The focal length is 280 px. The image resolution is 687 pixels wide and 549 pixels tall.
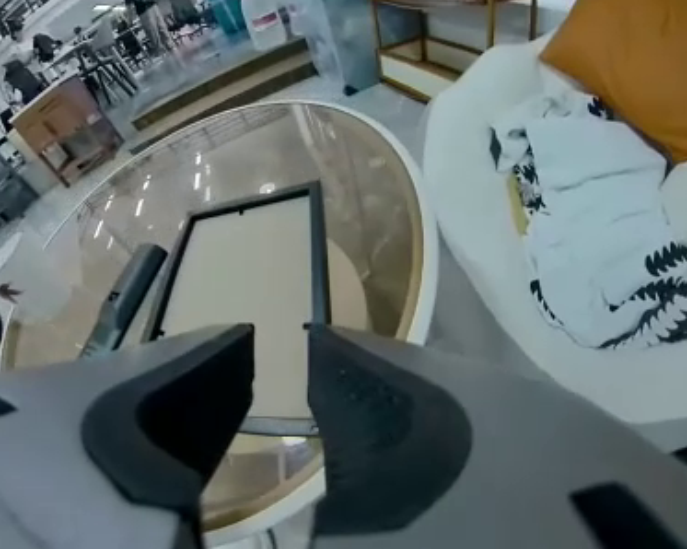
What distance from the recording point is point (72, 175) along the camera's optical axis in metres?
1.589

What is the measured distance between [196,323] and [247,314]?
45 mm

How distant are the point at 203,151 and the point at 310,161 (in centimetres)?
23.0

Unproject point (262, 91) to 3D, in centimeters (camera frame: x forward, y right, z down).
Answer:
(145.1, -49.2, -115.5)

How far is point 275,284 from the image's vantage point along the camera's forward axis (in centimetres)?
21.1

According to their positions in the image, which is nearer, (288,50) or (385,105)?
(385,105)

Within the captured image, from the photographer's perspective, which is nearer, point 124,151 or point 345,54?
point 345,54

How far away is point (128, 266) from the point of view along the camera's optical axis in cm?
23.5

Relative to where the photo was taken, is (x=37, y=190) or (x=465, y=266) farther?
(x=37, y=190)

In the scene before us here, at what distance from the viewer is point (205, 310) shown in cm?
21.0

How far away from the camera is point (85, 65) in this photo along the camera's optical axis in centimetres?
124.9

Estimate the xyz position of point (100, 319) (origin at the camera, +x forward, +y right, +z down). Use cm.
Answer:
(20.9, -22.3, 5.8)

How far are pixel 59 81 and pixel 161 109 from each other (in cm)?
82.2

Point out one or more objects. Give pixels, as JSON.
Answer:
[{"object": "orange cushion", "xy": [669, 52]}]

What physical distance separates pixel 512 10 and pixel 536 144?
26.91 inches

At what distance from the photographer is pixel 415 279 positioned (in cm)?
19.8

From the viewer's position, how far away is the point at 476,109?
0.556m

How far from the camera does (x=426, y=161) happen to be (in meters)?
0.565
